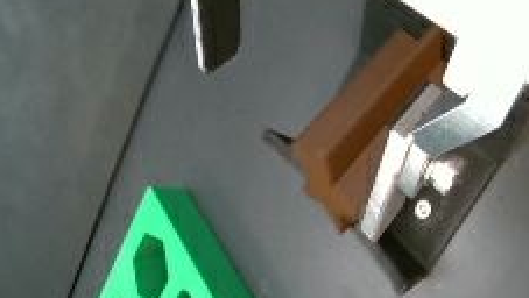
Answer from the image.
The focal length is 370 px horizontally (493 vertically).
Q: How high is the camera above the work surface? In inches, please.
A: About 11.3 inches
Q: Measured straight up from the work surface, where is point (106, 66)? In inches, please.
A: About 1.6 inches
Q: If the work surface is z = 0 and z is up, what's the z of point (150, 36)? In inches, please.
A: About 0.7 inches
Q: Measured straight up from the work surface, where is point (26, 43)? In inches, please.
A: About 4.0 inches
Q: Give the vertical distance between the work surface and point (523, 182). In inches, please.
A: About 0.0 inches
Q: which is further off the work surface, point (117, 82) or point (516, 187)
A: Point (117, 82)
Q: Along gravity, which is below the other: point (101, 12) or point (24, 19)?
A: Point (101, 12)
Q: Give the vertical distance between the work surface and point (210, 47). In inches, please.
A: About 7.0 inches
